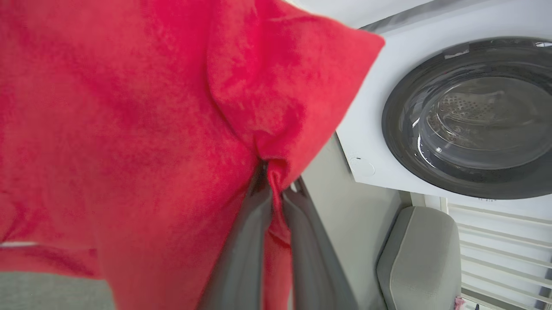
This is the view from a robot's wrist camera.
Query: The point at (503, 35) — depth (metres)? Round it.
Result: 0.33 metres.
